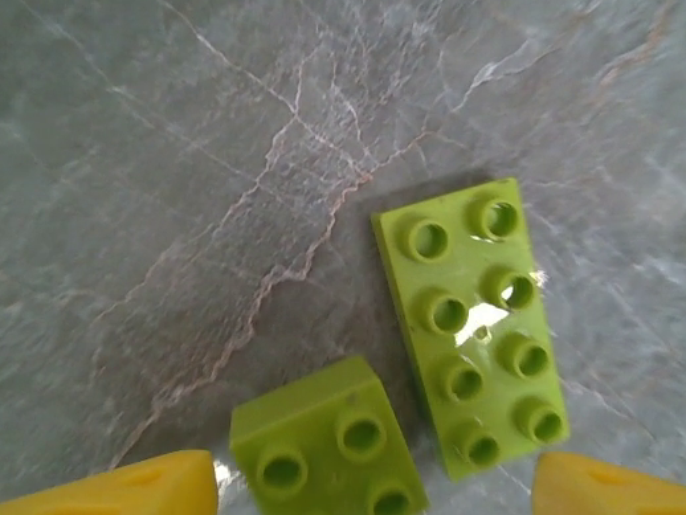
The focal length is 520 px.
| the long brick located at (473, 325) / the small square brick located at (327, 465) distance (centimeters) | 4 |
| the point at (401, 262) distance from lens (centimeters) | 11 |
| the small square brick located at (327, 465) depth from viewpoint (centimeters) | 10 |
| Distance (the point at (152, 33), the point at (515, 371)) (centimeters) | 10 |
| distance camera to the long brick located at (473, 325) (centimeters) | 11 |
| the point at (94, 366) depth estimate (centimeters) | 11 |
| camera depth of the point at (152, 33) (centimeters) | 11 |
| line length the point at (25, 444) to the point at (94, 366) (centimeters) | 2 |
